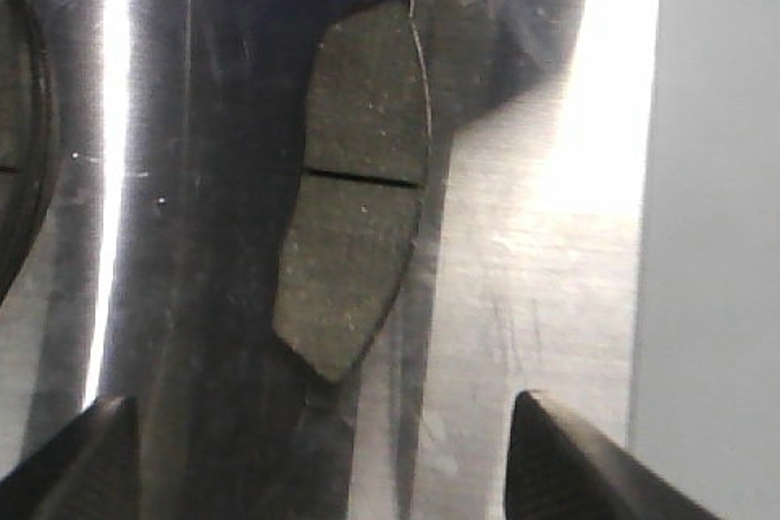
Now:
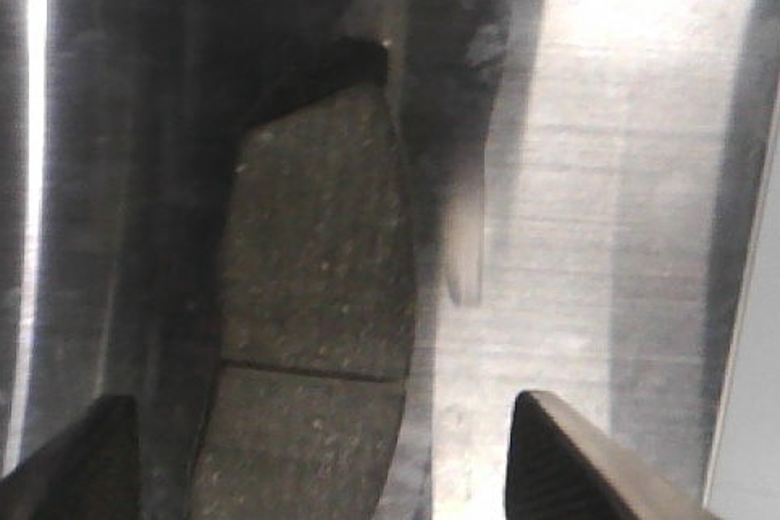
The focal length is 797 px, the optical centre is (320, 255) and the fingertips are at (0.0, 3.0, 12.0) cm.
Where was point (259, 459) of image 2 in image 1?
[324, 234]
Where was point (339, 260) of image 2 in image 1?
[380, 102]
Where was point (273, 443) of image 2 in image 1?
[335, 223]
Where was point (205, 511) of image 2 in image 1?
[288, 270]
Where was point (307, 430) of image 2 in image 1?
[357, 214]
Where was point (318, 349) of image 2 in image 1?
[365, 159]
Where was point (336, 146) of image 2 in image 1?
[379, 32]
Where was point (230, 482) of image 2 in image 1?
[305, 250]
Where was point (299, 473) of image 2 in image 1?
[351, 244]
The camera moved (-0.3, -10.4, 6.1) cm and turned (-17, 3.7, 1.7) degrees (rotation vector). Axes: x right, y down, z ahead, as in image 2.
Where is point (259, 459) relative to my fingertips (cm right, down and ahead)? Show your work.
Match in image 1: (324, 234)
Lens distortion: small
With the camera's turn undone = (324, 234) rotated by (17, -3.7, -1.7) degrees = (267, -11)
Disparity in y = -11 - 459 = -470 px
Pixels from centre = -11 - 255 = -266 px
Depth = (focal length × move down - pixels from centre × move ahead) / disparity = (797 × (-10.4) - (-266) × 6.1) / (-470) = (-8288.8 - (-1622.6)) / (-470) = -6666.2 / (-470) = 14.2 cm
Right of the camera = (x - centre x) × depth / focal length = (259 - 320) × 14.2 / 797 = -1.1 cm
Down from the camera = (y - centre y) × depth / focal length = (459 - 255) × 14.2 / 797 = 3.6 cm
Offset = (right, down, depth) - fingertips = (-1.1, 3.6, 14.2) - (0.0, 3.0, 12.0) = (-1.1, 0.6, 2.2) cm
Between the fingers? no
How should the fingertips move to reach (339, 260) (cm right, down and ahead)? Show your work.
Match in image 1: (380, 102)
Lens distortion: small
With the camera's turn undone = (380, 102) rotated by (17, -3.7, -1.7) degrees = (323, -167)
Disparity in y = -167 - 260 = -427 px
Pixels from centre = -167 - 255 = -422 px
Depth = (focal length × move down - pixels from centre × move ahead) / disparity = (797 × (-10.4) - (-422) × 6.1) / (-427) = (-8288.8 - (-2574.2)) / (-427) = -5714.6 / (-427) = 13.4 cm
Right of the camera = (x - centre x) × depth / focal length = (339 - 320) × 13.4 / 797 = 0.3 cm
Down from the camera = (y - centre y) × depth / focal length = (260 - 255) × 13.4 / 797 = 0.1 cm
Offset = (right, down, depth) - fingertips = (0.3, 0.1, 13.4) - (0.0, 3.0, 12.0) = (0.3, -2.9, 1.4) cm
Between the fingers? no
